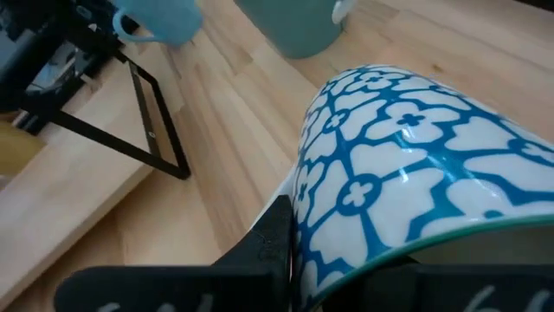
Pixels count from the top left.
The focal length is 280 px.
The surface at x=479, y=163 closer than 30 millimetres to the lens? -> no
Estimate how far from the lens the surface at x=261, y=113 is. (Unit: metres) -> 0.27 metres
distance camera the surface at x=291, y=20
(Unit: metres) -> 0.23 metres
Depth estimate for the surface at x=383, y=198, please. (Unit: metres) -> 0.07 metres
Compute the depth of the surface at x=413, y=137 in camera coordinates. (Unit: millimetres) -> 73 millimetres
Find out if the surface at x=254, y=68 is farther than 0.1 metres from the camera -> yes
